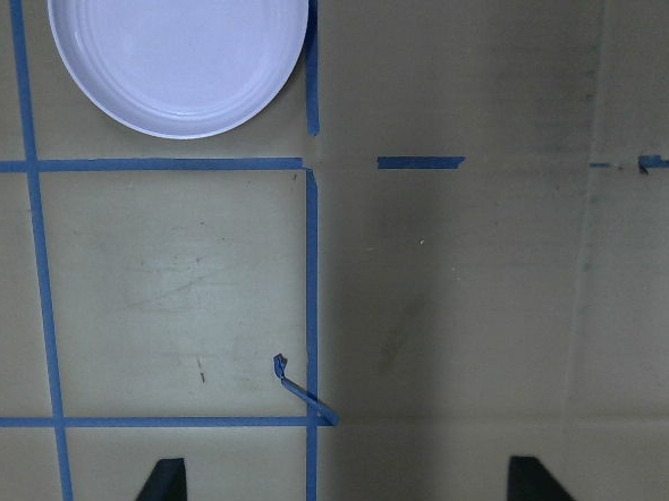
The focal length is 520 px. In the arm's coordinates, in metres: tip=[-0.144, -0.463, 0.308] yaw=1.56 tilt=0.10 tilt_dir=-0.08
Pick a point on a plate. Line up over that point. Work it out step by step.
Plate: pixel (176, 68)
Where the gripper would land: (325, 267)
Error right in the picture ~ -0.121 m
Error up in the picture ~ 0.167 m
Picture right, in the arm's axes = (cos(yaw), sin(yaw)) = (cos(1.56), sin(1.56)) = (0.011, 1.000)
Picture up, in the arm's axes = (-sin(yaw), cos(yaw)) = (-1.000, 0.011)
Move = error right * picture right + error up * picture up = -0.121 * (0.011, 1.000) + 0.167 * (-1.000, 0.011) = (-0.168, -0.119) m
Goal = tip + move = (-0.144, -0.463) + (-0.168, -0.119) = (-0.312, -0.582) m
Length of the move = sqrt((-0.168)**2 + (-0.119)**2) = 0.206 m
Already lined up (within 0.02 m)? 0.206 >= 0.02, so no
